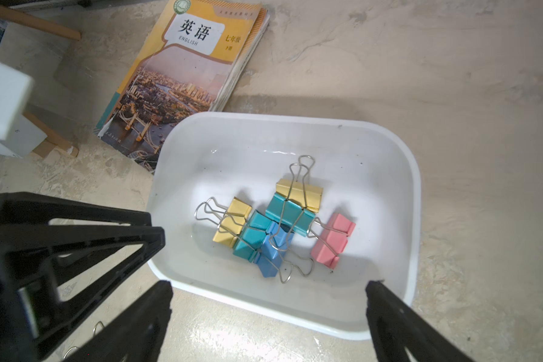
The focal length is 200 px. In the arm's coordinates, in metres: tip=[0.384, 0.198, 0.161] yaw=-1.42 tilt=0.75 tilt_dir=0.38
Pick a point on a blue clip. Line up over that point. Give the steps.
Blue clip: at (296, 214)
Where the gripper would land: (295, 261)
Offset right in the image ≈ 0.004 m
Offset up in the image ≈ 0.048 m
Image right, in the arm's axes = (cos(yaw), sin(yaw)) = (cos(-1.42), sin(-1.42)) = (0.150, -0.989)
Image up, in the arm's axes = (-sin(yaw), cos(yaw)) = (0.989, 0.150)
Move = offset right * image right + offset up * image up = 0.004 * (0.150, -0.989) + 0.048 * (0.989, 0.150) = (0.048, 0.003) m
Goal = tip + move = (0.384, 0.198) + (0.048, 0.003) = (0.432, 0.201) m
Distance to move = sqrt(0.048^2 + 0.003^2) = 0.048 m
Lined up before the move (within 0.02 m)? 0.048 >= 0.02, so no
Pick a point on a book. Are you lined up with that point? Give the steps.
Book: at (181, 78)
Where the gripper would land: (295, 261)
Offset right in the image ≈ -0.161 m
Offset up in the image ≈ 0.235 m
Image right, in the arm's axes = (cos(yaw), sin(yaw)) = (cos(-1.42), sin(-1.42)) = (0.150, -0.989)
Image up, in the arm's axes = (-sin(yaw), cos(yaw)) = (0.989, 0.150)
Move = offset right * image right + offset up * image up = -0.161 * (0.150, -0.989) + 0.235 * (0.989, 0.150) = (0.208, 0.194) m
Goal = tip + move = (0.384, 0.198) + (0.208, 0.194) = (0.592, 0.392) m
Distance to move = sqrt(0.208^2 + 0.194^2) = 0.284 m
Lined up (within 0.02 m)? 0.284 >= 0.02, so no
